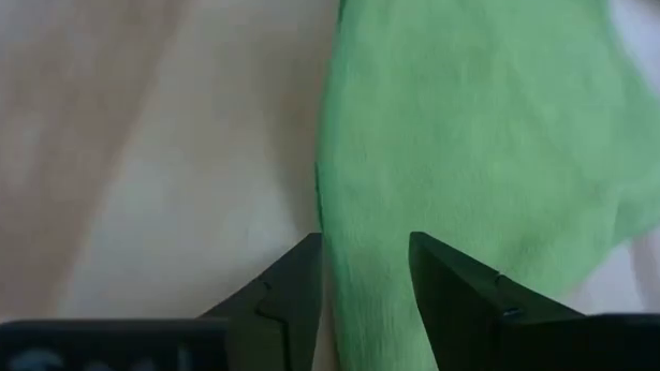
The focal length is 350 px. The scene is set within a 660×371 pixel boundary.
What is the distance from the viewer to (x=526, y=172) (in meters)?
0.178

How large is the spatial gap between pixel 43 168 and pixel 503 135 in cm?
19.1

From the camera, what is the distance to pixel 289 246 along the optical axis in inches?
4.81

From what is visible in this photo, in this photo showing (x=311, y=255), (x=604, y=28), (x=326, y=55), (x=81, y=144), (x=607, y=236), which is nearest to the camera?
(x=311, y=255)

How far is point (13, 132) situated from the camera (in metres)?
0.100

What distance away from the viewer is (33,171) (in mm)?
99

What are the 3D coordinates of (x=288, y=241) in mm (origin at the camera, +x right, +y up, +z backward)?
(-15, -20, -122)

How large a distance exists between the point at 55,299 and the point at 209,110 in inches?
2.88

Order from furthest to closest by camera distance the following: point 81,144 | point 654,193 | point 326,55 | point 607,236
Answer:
point 654,193 > point 607,236 > point 326,55 > point 81,144

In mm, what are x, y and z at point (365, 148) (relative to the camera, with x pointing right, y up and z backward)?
(15, 15, -143)

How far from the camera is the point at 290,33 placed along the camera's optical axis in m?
0.154

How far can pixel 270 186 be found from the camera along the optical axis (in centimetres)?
12.7

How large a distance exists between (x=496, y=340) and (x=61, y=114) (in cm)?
13.1

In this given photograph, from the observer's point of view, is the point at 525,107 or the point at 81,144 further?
the point at 525,107

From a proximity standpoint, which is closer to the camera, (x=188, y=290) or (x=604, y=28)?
(x=188, y=290)

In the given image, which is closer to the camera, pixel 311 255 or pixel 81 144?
pixel 311 255

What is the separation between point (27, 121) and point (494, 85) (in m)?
0.201

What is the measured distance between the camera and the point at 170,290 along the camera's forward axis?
0.103 metres

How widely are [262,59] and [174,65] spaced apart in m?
0.034

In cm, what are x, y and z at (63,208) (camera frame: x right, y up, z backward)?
(-7.6, -0.7, -9.9)

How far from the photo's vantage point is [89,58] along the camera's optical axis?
0.379 feet

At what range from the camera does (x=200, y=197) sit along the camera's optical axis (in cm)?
11.5

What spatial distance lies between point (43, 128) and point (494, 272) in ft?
0.427
